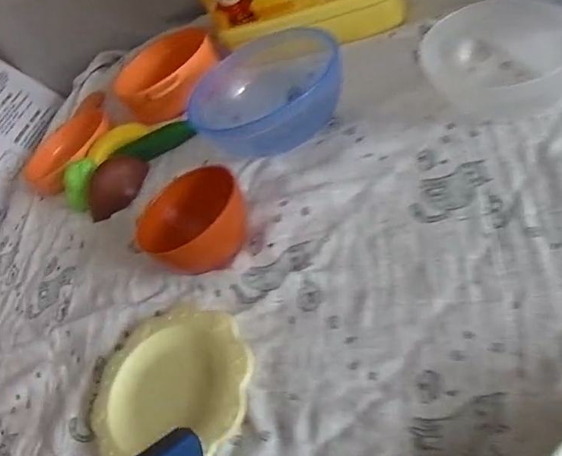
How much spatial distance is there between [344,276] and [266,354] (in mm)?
53

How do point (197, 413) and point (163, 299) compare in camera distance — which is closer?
point (197, 413)

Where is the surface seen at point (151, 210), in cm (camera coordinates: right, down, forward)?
(-7.6, -1.1, 32.6)

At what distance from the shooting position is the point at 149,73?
48.9 centimetres

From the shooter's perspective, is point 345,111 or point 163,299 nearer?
point 163,299

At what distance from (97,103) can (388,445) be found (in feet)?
1.500

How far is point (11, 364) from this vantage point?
359 mm

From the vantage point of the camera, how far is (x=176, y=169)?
401 millimetres

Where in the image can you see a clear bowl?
(503, 54)

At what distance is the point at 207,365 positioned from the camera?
0.886ft

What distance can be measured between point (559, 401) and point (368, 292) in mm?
102

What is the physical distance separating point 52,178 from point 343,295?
11.82 inches

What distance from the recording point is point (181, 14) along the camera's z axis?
59.2cm

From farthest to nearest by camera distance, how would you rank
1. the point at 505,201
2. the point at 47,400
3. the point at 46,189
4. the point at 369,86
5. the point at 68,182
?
the point at 46,189 > the point at 68,182 > the point at 369,86 > the point at 47,400 > the point at 505,201

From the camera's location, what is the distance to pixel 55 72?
27.06 inches

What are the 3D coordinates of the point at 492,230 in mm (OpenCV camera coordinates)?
(98, 0, 252)

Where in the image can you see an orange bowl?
[192,221]

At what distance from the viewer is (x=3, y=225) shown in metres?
0.497

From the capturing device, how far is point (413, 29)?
386 millimetres

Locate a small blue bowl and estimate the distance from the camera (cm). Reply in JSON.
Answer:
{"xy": [271, 92], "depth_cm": 38.5}
